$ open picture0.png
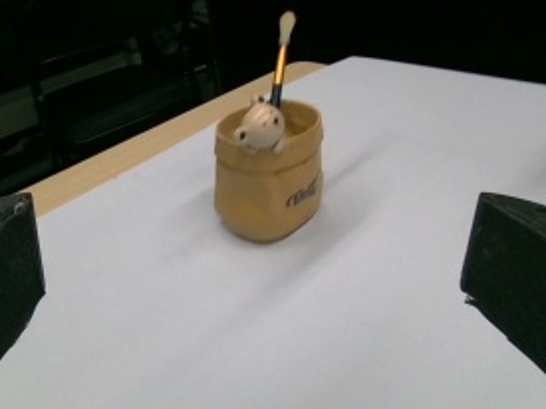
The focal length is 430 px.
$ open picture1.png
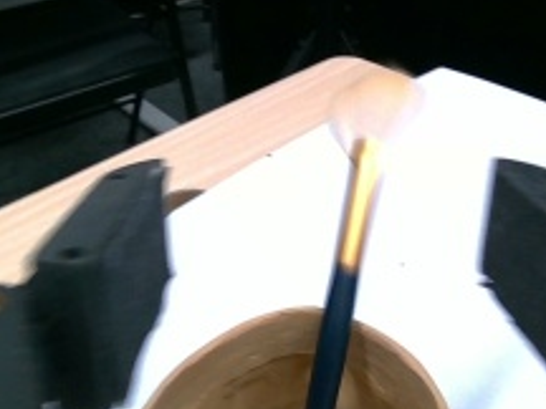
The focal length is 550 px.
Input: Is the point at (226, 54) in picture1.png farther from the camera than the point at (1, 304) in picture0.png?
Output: yes
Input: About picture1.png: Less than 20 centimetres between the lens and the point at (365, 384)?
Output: yes
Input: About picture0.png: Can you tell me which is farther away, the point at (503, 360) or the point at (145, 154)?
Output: the point at (145, 154)
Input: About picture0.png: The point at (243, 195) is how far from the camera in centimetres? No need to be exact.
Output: 30 centimetres
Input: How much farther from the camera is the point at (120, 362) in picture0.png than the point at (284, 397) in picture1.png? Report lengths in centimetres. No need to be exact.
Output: 8 centimetres
